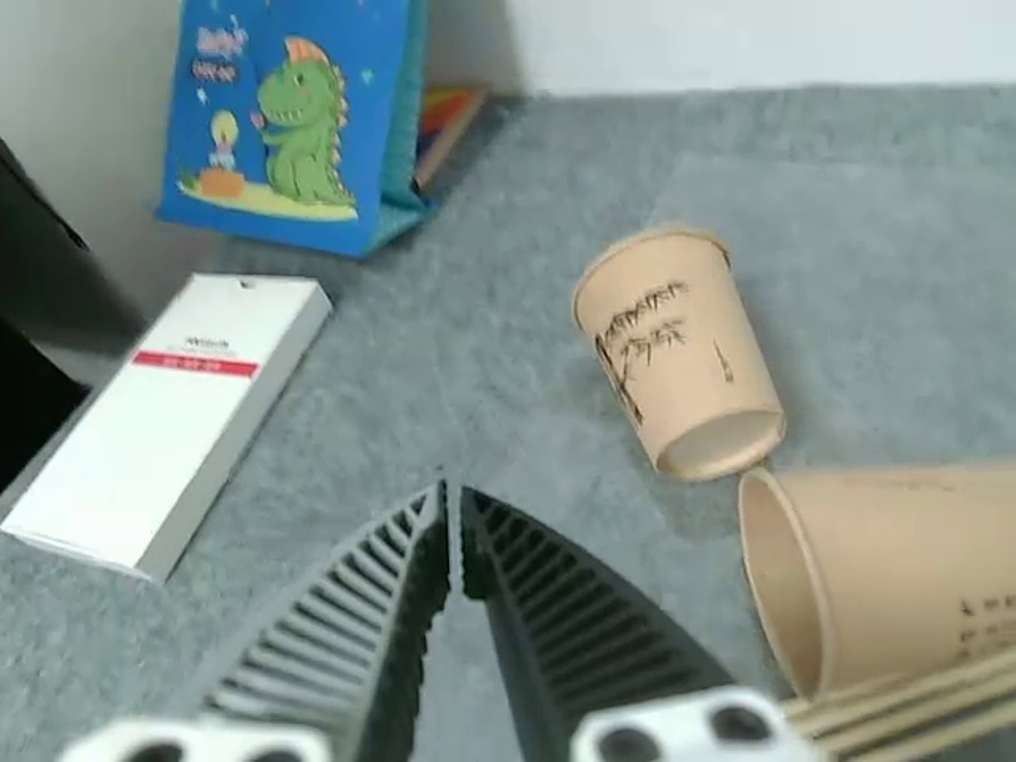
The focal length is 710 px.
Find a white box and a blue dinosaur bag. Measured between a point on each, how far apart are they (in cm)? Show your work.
White box: pixel (159, 413), depth ≈ 38.5 cm
Blue dinosaur bag: pixel (302, 111), depth ≈ 44.6 cm
Gap in the image plane ≈ 19.4 cm
Depth gap = 44.6 - 38.5 = 6.1 cm
Total distance = √(gap in the image plane² + depth gap²) = √(19.4² + 6.1²) = 20.3 cm
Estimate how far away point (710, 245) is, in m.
0.300
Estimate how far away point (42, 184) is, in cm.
92.9
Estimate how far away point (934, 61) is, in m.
0.411
